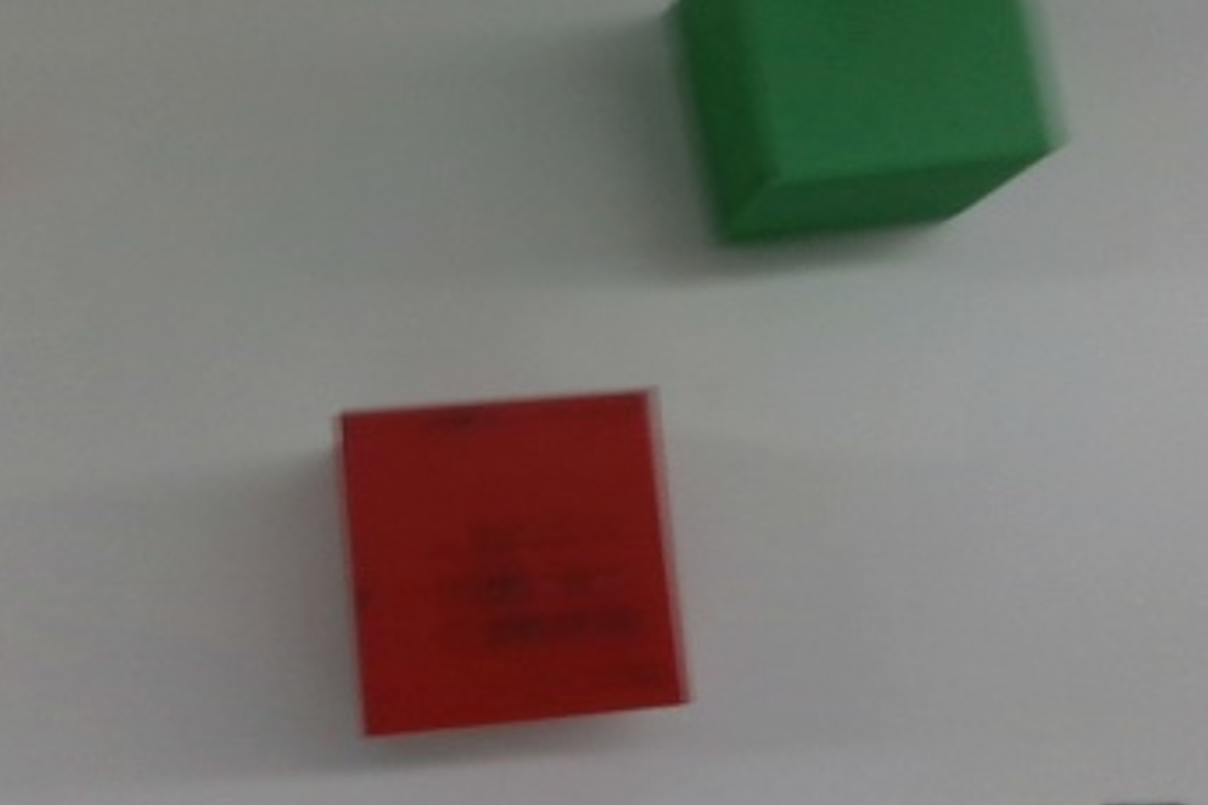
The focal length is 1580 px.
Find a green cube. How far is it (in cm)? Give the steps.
Pixel: (866, 57)
Endpoints: (685, 92), (1035, 22)
Span in the image = √((1035 - 685)² + (92 - 22)²) = 357 px
Actual span ≈ 6.5 cm
Distance from the camera = focal length × actual span / span in the image = 1580 × 6.5 / 357 = 28.8 cm
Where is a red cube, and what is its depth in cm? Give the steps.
Pixel: (509, 565)
Endpoints: (350, 576), (667, 544)
Span in the image = √((667 - 350)² + (576 - 544)²) = 319 px
Actual span ≈ 4.8 cm
Distance from the camera = focal length × actual span / span in the image = 1580 × 4.8 / 319 = 23.8 cm
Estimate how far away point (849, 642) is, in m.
0.294
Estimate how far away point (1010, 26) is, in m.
0.265
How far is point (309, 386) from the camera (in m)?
0.295
